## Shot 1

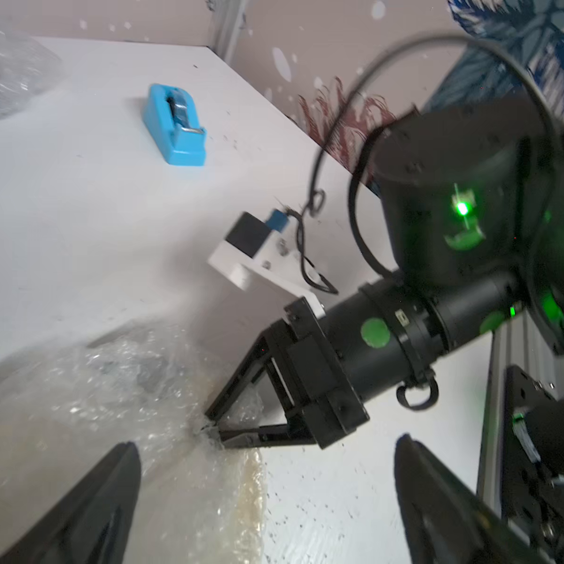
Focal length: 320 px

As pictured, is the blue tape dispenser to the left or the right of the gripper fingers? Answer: left
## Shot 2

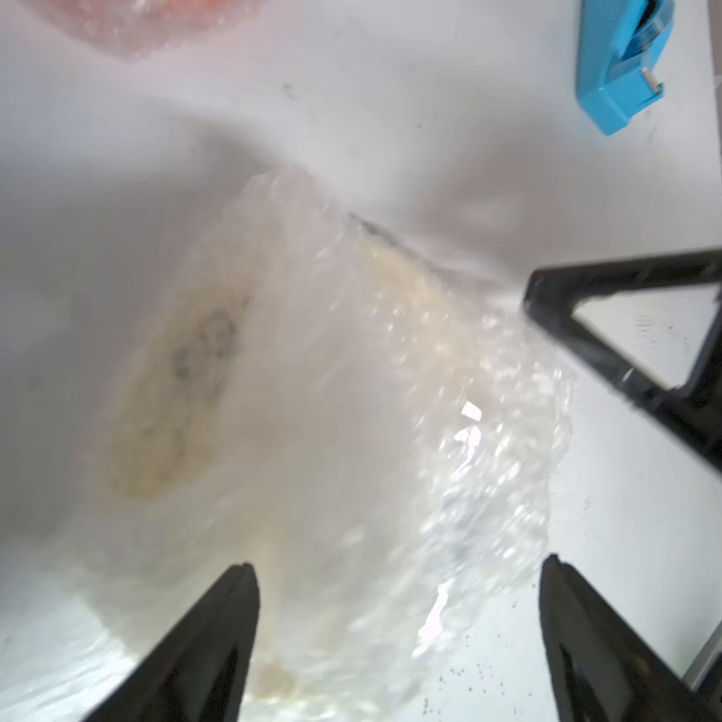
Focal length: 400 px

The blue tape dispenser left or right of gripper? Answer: right
